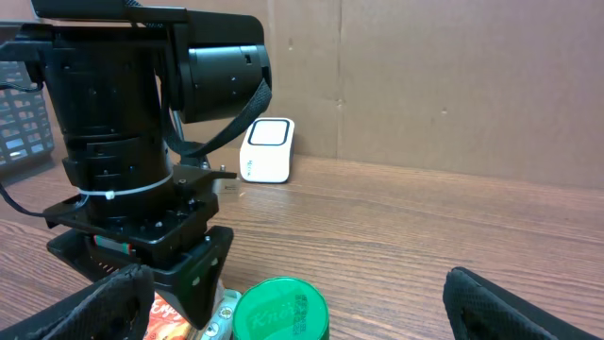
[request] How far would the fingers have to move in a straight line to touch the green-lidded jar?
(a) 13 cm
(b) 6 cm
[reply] (a) 13 cm
